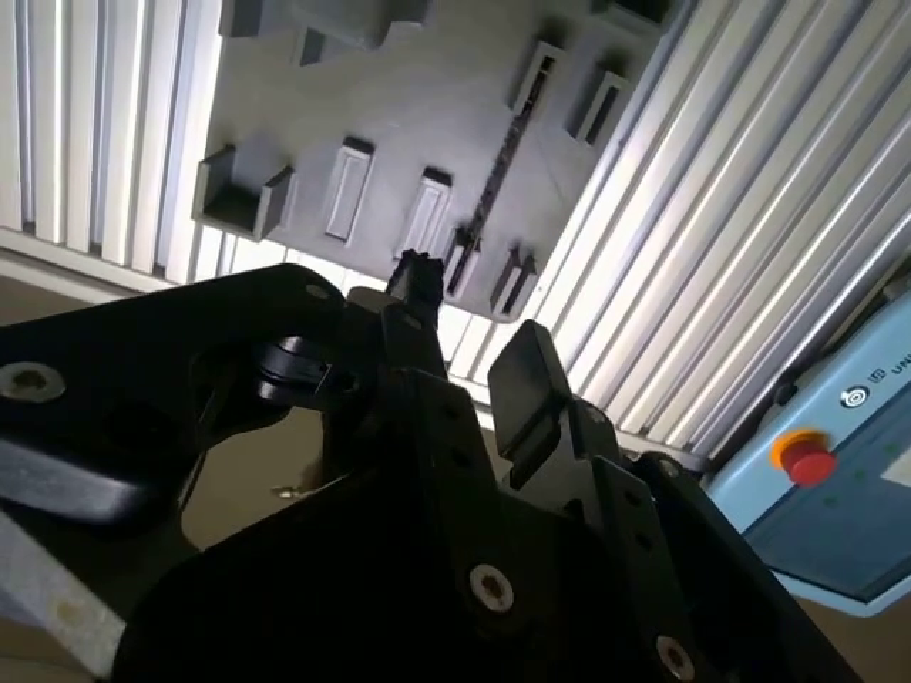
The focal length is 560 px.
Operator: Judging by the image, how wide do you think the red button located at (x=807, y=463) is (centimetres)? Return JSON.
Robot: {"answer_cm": 3.0}
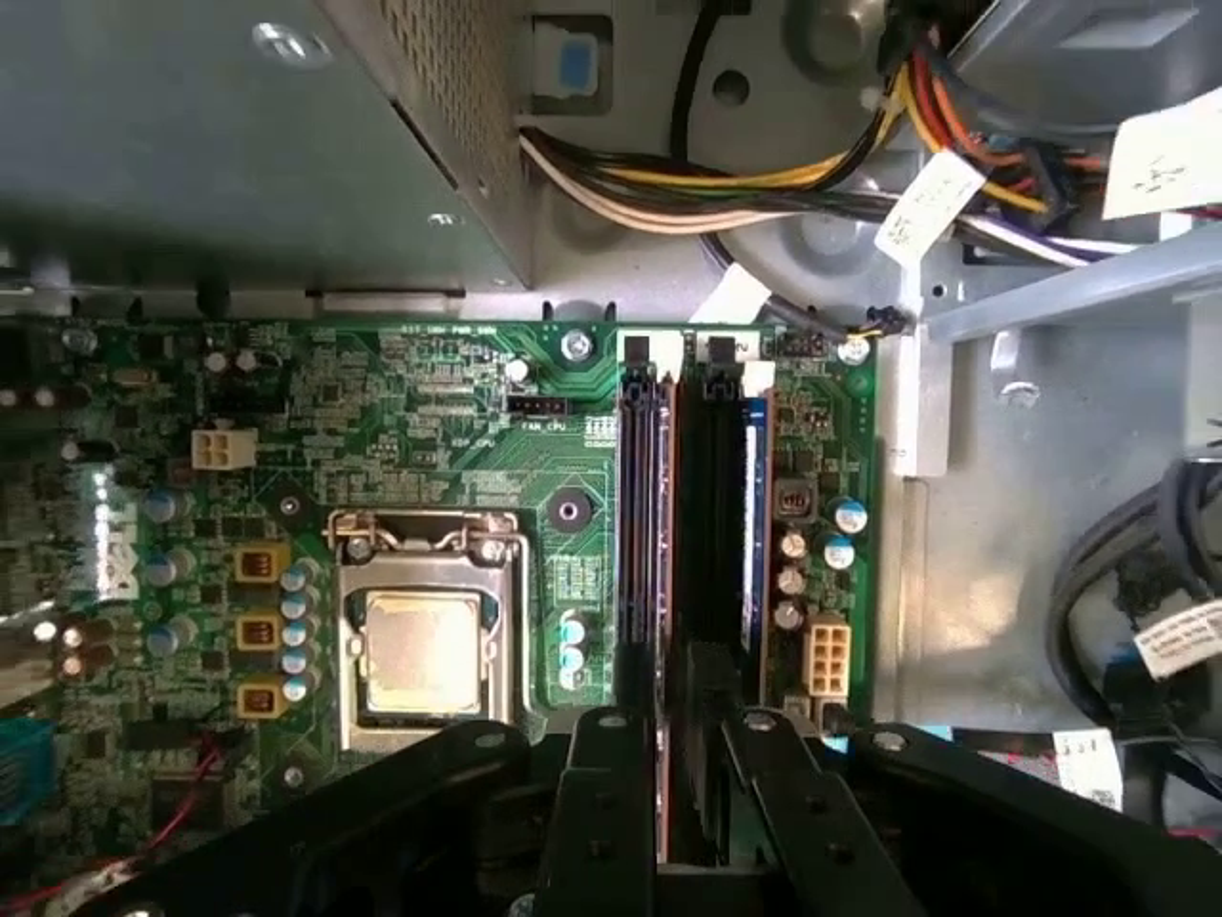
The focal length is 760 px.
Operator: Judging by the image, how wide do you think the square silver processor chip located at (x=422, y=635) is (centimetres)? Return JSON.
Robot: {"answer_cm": 3.1}
